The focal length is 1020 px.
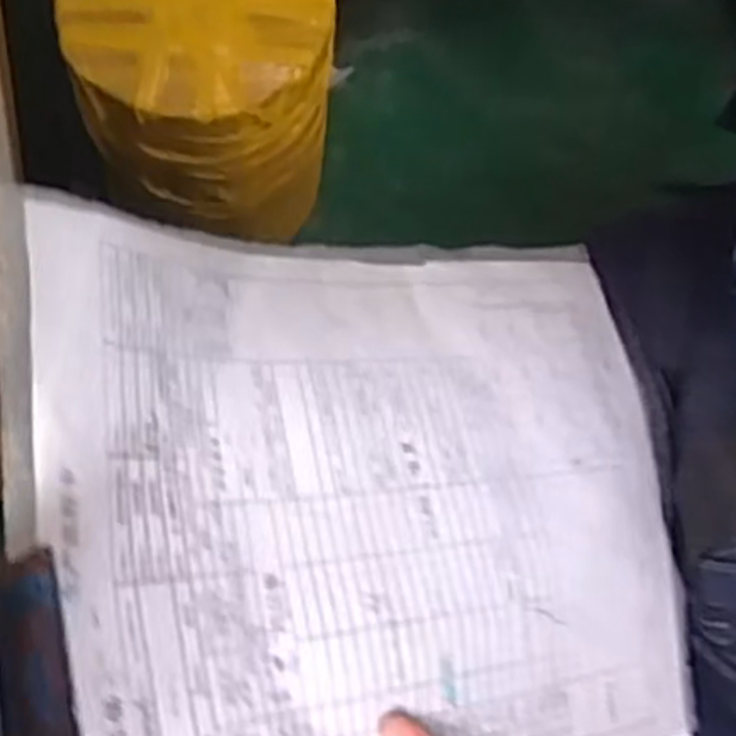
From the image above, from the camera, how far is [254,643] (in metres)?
0.350

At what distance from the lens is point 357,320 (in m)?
0.426

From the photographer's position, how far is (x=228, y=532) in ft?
1.168

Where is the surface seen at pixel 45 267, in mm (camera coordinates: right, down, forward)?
(-103, -32, 314)

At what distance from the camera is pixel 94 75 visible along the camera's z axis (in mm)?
730

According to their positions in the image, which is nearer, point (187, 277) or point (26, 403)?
point (26, 403)

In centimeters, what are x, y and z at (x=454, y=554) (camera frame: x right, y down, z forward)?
(3.1, 7.0, 41.0)

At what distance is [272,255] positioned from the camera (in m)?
0.409

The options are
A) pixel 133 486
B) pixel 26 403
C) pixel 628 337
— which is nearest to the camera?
pixel 26 403

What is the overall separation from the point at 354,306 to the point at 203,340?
81 mm

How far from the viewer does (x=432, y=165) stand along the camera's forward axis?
111.3 cm

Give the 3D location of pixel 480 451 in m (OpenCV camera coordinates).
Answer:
(0.044, 0.033, 0.435)

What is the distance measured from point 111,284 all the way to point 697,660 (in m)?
0.318

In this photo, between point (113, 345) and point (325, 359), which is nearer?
point (113, 345)

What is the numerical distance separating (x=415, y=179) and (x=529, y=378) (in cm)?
67.2

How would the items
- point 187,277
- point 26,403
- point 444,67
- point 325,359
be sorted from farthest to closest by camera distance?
point 444,67 → point 325,359 → point 187,277 → point 26,403

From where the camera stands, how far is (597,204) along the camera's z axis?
1102mm

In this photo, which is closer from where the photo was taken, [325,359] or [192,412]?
[192,412]

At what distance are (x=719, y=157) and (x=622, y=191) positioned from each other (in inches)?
4.43

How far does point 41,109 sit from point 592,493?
29.44 inches

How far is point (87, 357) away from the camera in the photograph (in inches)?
12.66

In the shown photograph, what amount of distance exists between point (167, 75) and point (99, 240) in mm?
443

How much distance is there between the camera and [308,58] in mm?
753
